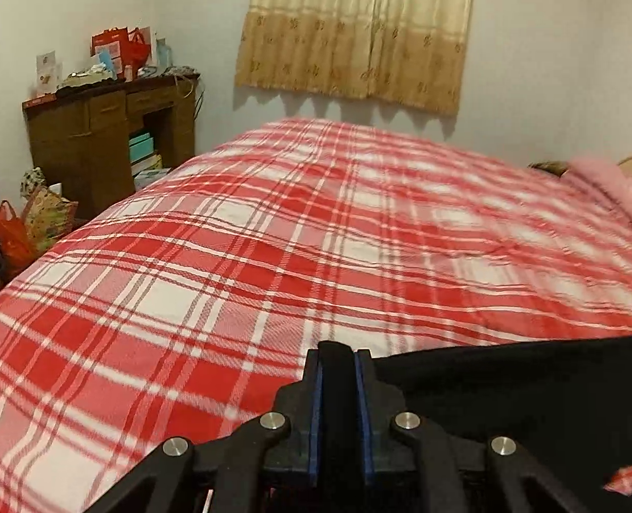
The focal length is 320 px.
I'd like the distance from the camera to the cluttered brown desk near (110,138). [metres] 1.27 meters or so.
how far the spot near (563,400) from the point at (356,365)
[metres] It's about 0.18 meters.
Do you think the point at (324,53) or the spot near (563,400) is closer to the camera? The spot near (563,400) is nearer the lens.
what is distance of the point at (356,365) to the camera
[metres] Depth: 0.10 meters.
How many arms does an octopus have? Eight arms
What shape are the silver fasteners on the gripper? The silver fasteners are round.
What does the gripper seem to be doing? It seems to be handling a piece of black fabric on the bed, perhaps to fold or move it.
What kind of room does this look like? It looks like a bedroom, with a large bed filling much of the view.
